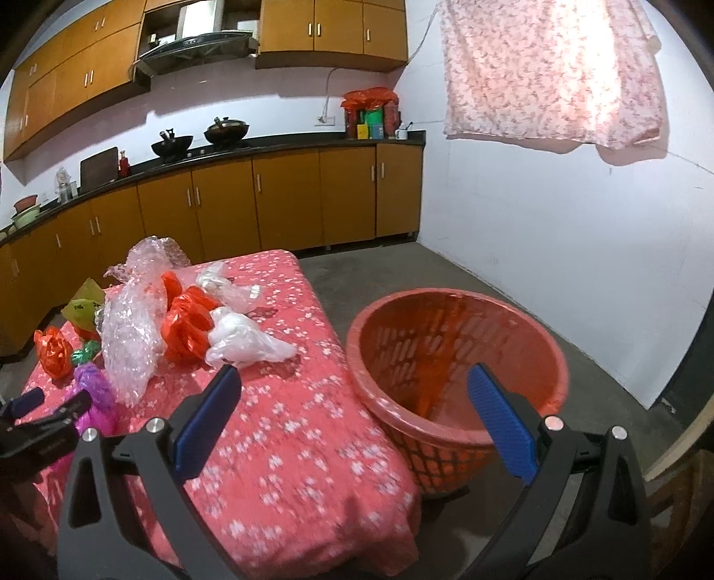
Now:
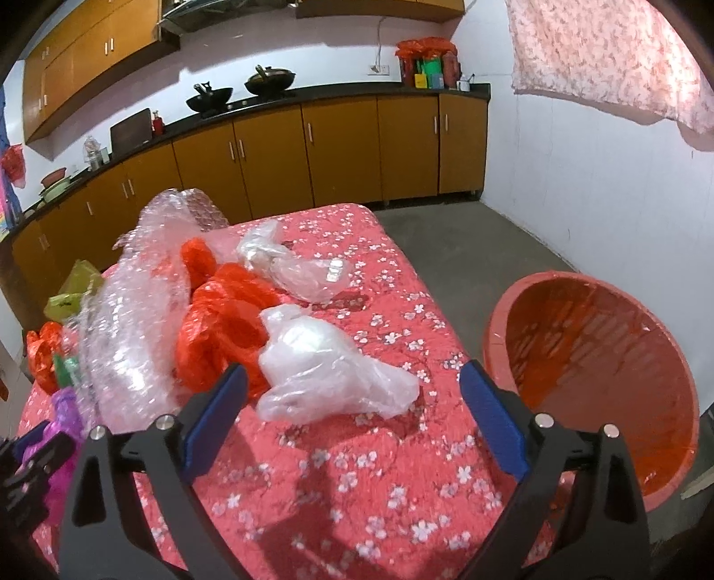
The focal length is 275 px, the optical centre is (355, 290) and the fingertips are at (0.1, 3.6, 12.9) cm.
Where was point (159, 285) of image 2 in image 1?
[149, 299]
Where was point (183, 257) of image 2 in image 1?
[162, 282]
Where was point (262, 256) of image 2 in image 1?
[212, 285]
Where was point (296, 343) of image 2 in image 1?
[226, 323]
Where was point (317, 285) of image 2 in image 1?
[245, 301]
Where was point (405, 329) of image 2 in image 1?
[296, 326]
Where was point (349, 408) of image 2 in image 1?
[253, 357]
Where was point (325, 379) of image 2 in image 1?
[239, 339]
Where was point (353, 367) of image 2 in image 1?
[255, 335]
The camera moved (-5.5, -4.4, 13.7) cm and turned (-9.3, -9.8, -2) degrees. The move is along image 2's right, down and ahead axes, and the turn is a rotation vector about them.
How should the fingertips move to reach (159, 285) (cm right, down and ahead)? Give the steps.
Same point in image 1: (149, 299)
Lens distortion: too large to triangulate
Depth ≈ 16.7 cm
Right of the camera ≈ -14.6 cm
Down from the camera ≈ -0.4 cm
Offset = (right, down, depth) - fingertips = (-14.6, -0.4, 16.7) - (0.1, 3.6, 12.9) = (-14.7, -4.0, 3.8) cm
Would the fingertips close on that exact spot? no
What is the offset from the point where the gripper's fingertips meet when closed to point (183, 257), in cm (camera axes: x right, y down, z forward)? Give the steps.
Same point in image 1: (162, 282)
Lens distortion: too large to triangulate
Depth ≈ 24.6 cm
Right of the camera ≈ -18.1 cm
Down from the camera ≈ -3.5 cm
Offset = (right, down, depth) - fingertips = (-18.1, -3.5, 24.6) - (0.1, 3.6, 12.9) = (-18.2, -7.1, 11.7) cm
Would the fingertips close on that exact spot? no
